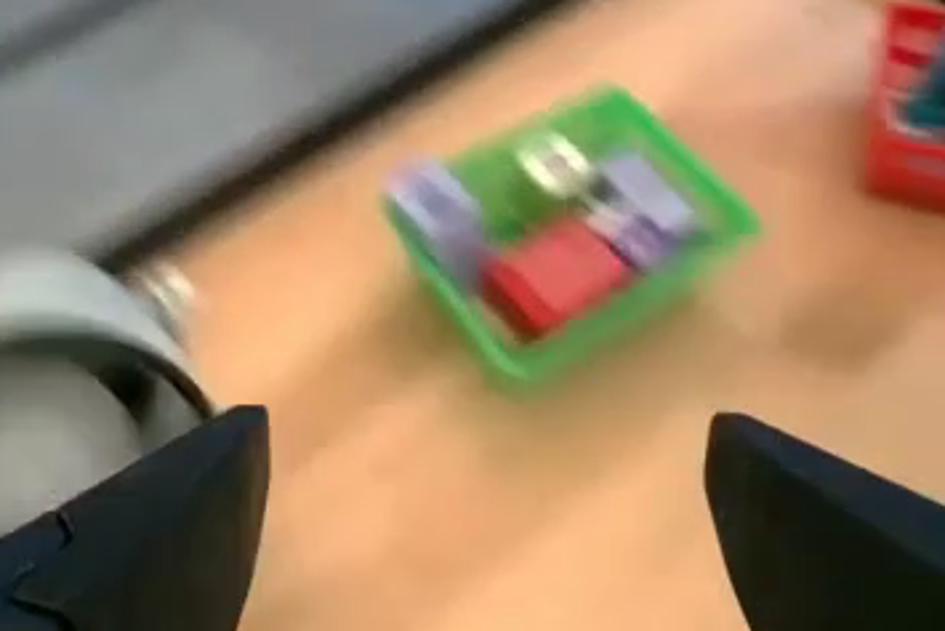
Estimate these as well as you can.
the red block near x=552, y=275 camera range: 0.398 meters.
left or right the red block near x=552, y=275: Right.
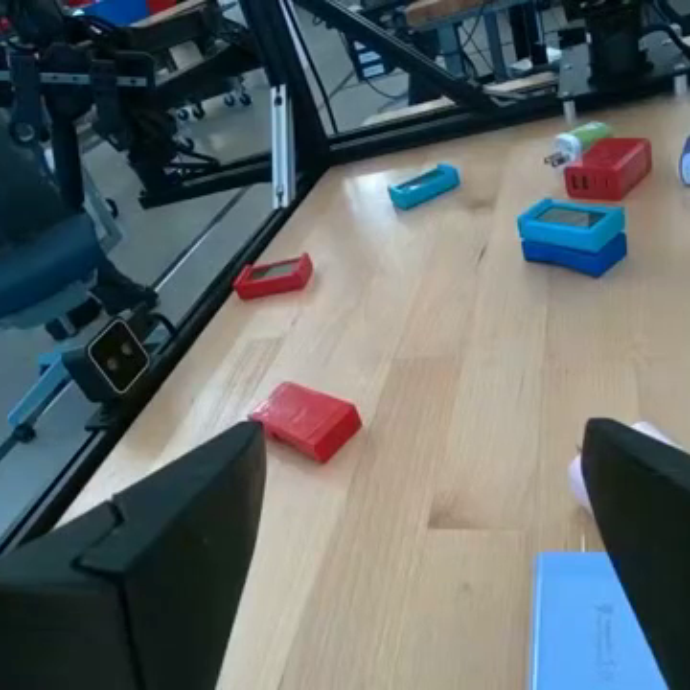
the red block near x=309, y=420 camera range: 0.345 meters.
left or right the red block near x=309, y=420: Left.
